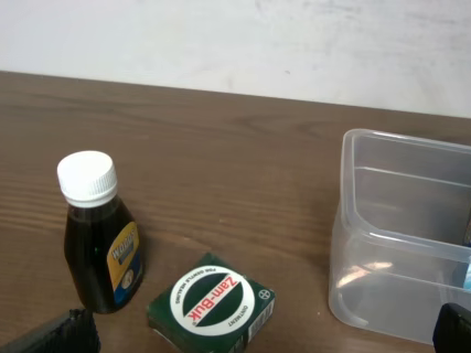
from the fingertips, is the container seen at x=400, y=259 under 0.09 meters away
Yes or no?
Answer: No
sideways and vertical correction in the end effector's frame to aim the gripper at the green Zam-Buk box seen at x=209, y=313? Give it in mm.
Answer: 31 millimeters to the left and 95 millimeters down
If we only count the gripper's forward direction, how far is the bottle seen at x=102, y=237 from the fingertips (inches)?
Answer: 4.4 inches
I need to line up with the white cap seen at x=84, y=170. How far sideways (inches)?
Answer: 3.8 inches to the left
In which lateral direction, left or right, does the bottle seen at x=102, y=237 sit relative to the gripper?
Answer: Left
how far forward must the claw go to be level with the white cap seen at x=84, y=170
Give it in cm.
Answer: 11.6 centimeters
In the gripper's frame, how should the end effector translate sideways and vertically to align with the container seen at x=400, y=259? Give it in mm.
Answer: 81 millimeters to the right and 47 millimeters down
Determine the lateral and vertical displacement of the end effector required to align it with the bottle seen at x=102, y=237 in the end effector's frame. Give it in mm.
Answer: 93 millimeters to the left and 43 millimeters down
